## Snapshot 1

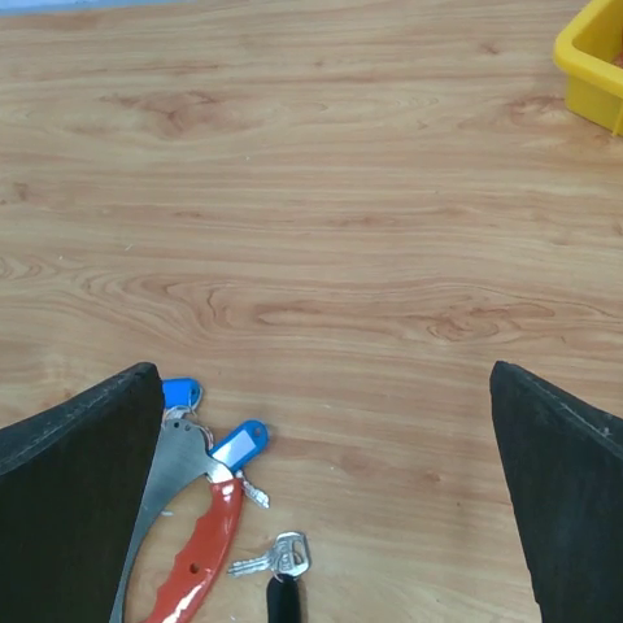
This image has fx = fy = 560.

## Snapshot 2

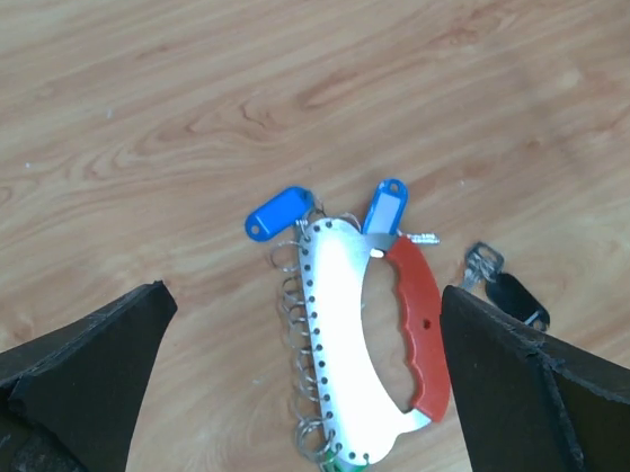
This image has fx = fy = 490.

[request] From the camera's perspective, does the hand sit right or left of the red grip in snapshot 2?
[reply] Left
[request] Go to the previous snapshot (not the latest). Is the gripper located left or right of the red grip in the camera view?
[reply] Right
